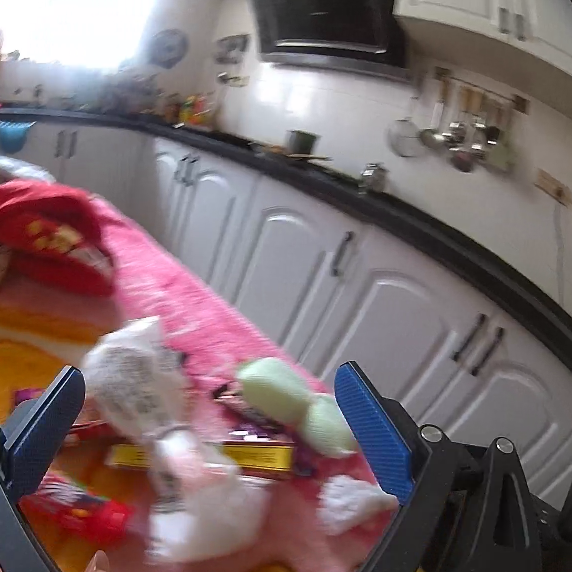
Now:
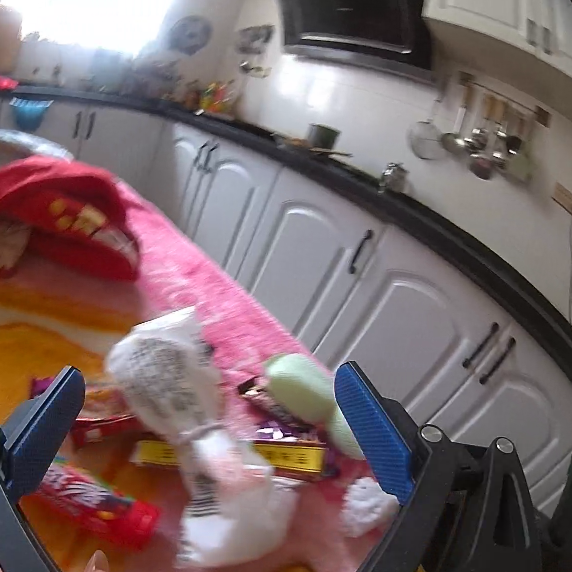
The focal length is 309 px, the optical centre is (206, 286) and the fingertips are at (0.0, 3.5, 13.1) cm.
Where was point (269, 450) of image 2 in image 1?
[237, 450]
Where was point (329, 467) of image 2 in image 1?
[303, 466]
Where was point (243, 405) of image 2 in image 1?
[219, 409]
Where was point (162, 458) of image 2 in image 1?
[136, 460]
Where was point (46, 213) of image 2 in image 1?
[24, 234]
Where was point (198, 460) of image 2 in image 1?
[161, 459]
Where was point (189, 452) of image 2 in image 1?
[152, 452]
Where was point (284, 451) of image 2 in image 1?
[252, 451]
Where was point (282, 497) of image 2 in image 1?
[248, 494]
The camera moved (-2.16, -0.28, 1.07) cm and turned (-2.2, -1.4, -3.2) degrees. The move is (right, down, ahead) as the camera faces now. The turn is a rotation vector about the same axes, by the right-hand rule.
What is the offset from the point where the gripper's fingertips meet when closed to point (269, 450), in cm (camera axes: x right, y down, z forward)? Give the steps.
Match in image 1: (237, 450)
Lens distortion: too large to triangulate
Depth ≈ 18.0 cm
Right of the camera ≈ 4.2 cm
Down from the camera ≈ 10.8 cm
From the fingertips = (right, down, depth) − fingertips = (4.2, 10.8, 18.0) − (0.0, 3.5, 13.1) = (4.2, 7.3, 4.9) cm
Between the fingers? no
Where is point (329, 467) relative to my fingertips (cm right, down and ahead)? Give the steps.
Match in image 1: (303, 466)
Lens distortion: too large to triangulate
Depth ≈ 20.8 cm
Right of the camera ≈ 10.2 cm
Down from the camera ≈ 15.0 cm
From the fingertips = (right, down, depth) − fingertips = (10.2, 15.0, 20.8) − (0.0, 3.5, 13.1) = (10.2, 11.5, 7.7) cm
Between the fingers? no
